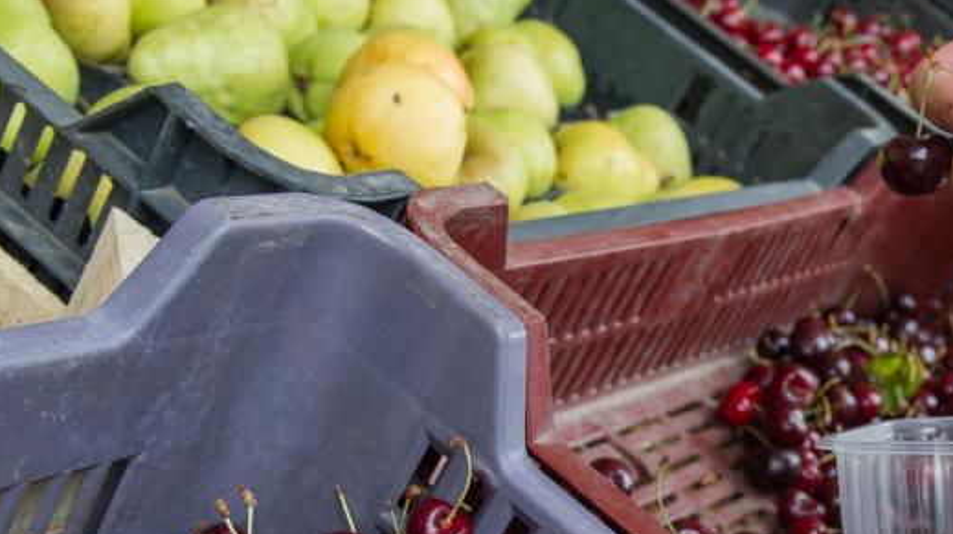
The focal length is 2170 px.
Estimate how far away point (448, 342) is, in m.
0.796
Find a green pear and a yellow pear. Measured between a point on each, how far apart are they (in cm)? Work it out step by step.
Green pear: pixel (217, 59), depth: about 105.8 cm
Yellow pear: pixel (397, 123), depth: about 104.4 cm
Gap in the image plane: about 9.7 cm
Depth gap = 105.8 - 104.4 = 1.4 cm
Distance = sqrt(gap in the image plane^2 + depth gap^2) = sqrt(9.7^2 + 1.4^2) = 9.8 cm
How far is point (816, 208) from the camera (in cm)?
108.7
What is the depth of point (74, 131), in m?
0.850
